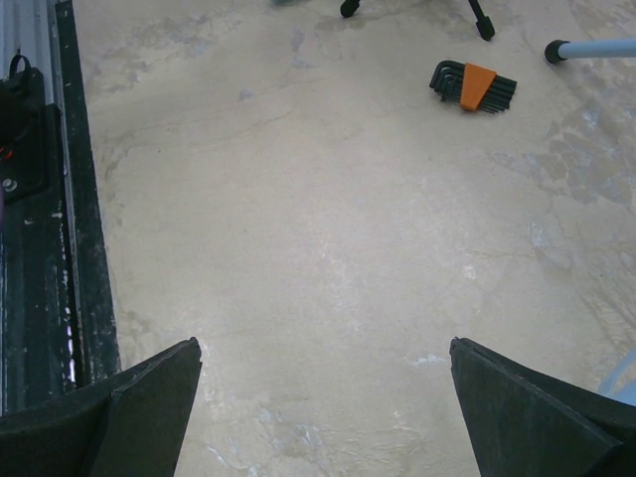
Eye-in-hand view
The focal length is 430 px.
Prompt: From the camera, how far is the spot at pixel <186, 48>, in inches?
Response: approx. 21.0in

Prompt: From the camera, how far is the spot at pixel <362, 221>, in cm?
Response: approx. 37.8cm

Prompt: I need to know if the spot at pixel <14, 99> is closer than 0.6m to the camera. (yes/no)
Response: yes

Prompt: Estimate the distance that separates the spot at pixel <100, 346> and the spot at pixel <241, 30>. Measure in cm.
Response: approx. 39.0cm

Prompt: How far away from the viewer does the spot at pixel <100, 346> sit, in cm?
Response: approx. 37.4cm

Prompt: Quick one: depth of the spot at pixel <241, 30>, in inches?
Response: approx. 20.7in

